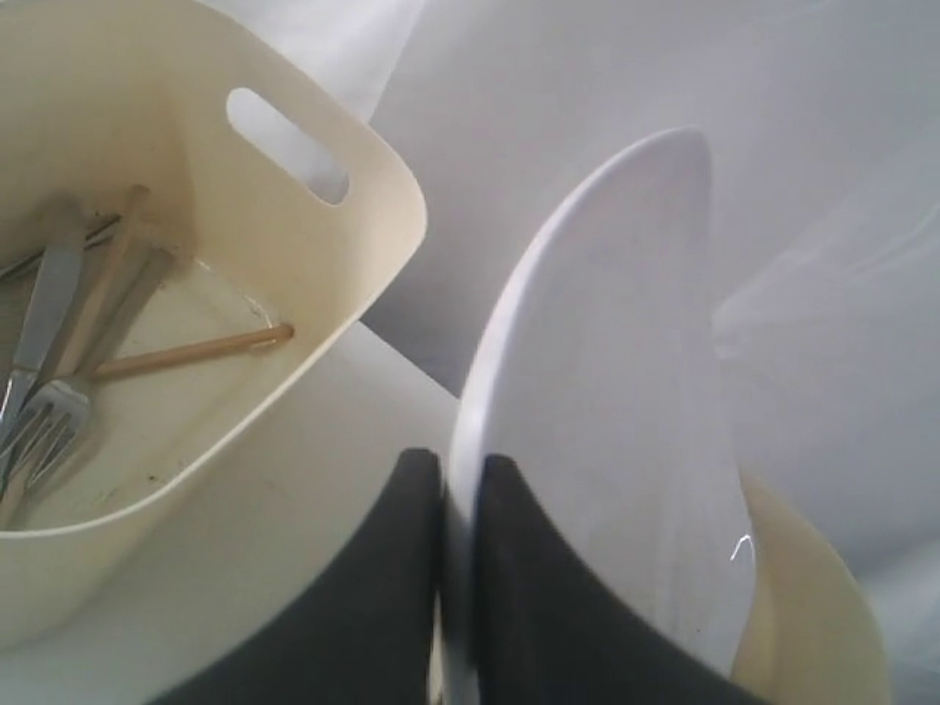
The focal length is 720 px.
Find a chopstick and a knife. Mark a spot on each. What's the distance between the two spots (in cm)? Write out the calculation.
Chopstick: at (193, 348), depth ≈ 40.5 cm
Knife: at (43, 315), depth ≈ 37.5 cm
Gap across the image ≈ 6.7 cm
Depth gap = 40.5 − 37.5 = 3.0 cm
Straight-line distance = √(gap across the image² + depth gap²) = √(6.7² + 3.0²) = 7.3 cm
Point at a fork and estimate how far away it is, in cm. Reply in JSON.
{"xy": [52, 419], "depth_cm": 34.7}
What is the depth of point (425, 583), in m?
0.08
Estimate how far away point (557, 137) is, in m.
0.40
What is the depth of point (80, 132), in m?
0.35
